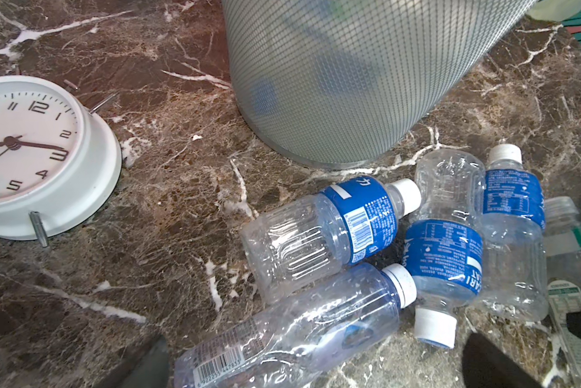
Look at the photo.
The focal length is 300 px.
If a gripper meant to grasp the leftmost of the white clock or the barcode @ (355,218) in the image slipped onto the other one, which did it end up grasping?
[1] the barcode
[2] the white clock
1

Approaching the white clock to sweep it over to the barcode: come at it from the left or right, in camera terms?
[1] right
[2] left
2

